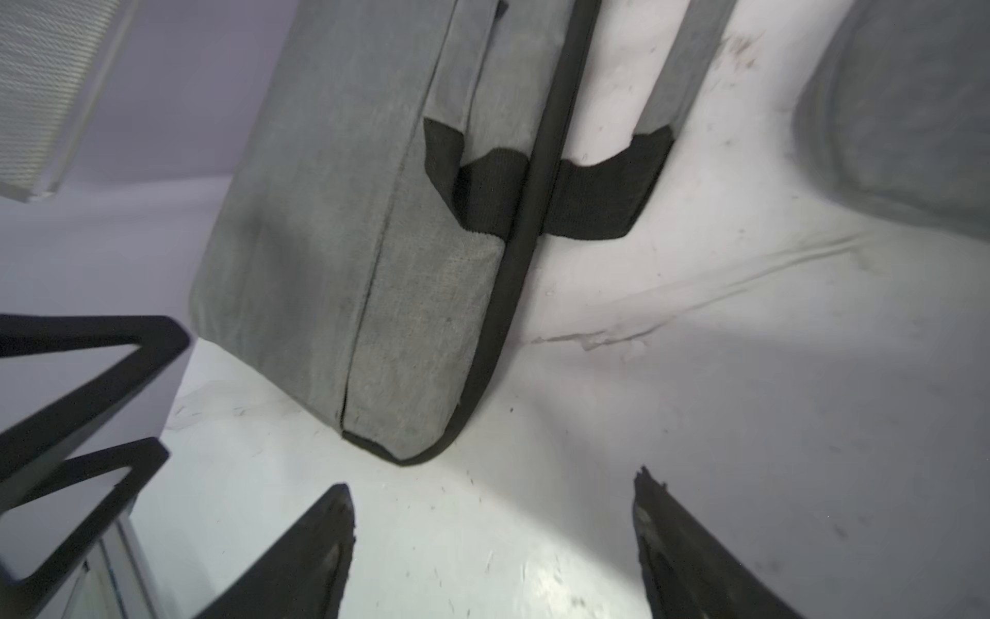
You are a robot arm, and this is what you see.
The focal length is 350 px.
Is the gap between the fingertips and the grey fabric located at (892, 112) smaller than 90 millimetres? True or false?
False
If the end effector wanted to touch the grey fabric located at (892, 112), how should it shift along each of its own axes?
110 millimetres right; 90 millimetres up; 45 millimetres forward
